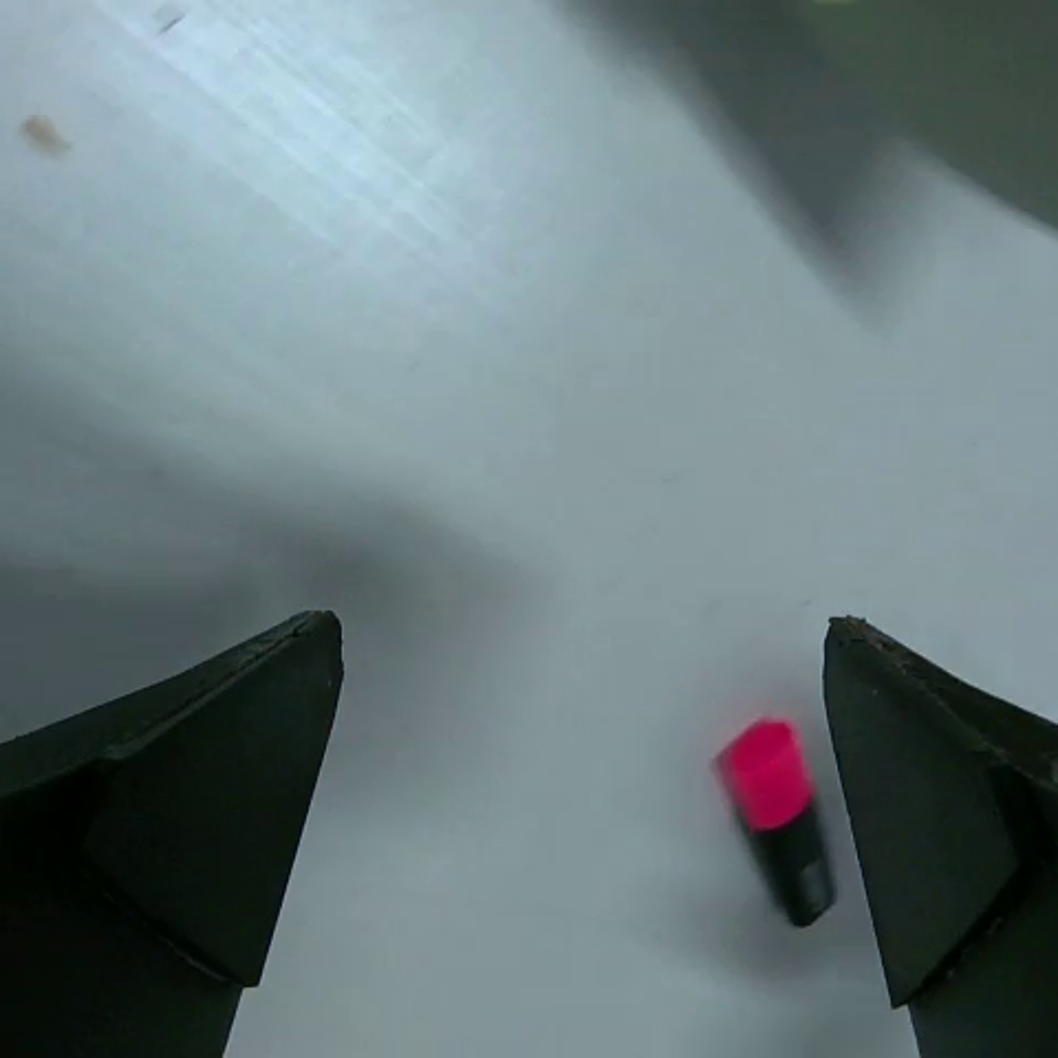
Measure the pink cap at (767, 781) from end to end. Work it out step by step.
True size ≈ 3.7 cm
Endpoints: (749, 726), (782, 824)
Apparent size = √((782 - 749)² + (824 - 726)²) = 103 px
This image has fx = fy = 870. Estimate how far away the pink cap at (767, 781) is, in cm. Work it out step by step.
Distance from the camera = focal length · true size / apparent size = 870 · 3.7 / 103 = 31.3 cm
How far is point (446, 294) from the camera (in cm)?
19.4
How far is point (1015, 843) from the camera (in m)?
0.078
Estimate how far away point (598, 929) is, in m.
0.292
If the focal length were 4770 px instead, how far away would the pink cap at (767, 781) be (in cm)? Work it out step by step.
Distance from the camera = focal length · true size / apparent size = 4770 · 3.7 / 103 = 171.3 cm
